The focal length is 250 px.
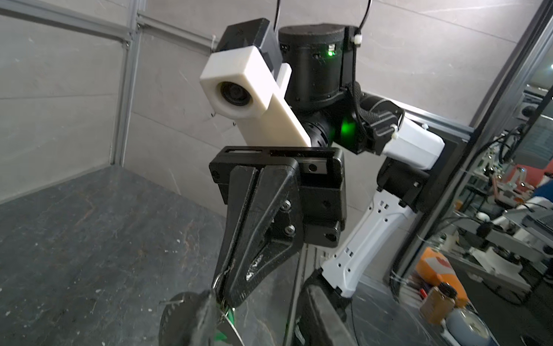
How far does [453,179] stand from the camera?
0.67m

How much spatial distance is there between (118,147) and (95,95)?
0.665ft

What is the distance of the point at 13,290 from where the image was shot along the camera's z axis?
1.351ft

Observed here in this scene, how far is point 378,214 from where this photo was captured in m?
0.48

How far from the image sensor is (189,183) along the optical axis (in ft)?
2.91

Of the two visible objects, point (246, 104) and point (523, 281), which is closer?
point (246, 104)

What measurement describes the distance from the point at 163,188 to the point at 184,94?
30.6cm

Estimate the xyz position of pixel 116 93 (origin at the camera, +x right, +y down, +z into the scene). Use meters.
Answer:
(-0.537, -0.249, 0.794)

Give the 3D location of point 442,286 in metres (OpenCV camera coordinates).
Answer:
(0.452, 0.289, 0.730)

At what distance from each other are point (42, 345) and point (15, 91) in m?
0.50

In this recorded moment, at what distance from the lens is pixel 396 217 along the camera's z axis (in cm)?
46.5

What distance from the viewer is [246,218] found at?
0.15 m

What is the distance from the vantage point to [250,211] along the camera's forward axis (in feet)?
0.50

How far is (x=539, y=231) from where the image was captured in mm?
516

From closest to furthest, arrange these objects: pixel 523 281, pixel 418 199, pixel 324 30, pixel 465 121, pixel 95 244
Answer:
1. pixel 324 30
2. pixel 418 199
3. pixel 95 244
4. pixel 465 121
5. pixel 523 281

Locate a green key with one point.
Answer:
[231, 316]

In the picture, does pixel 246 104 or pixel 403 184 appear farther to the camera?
pixel 403 184

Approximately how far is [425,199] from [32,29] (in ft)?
2.84
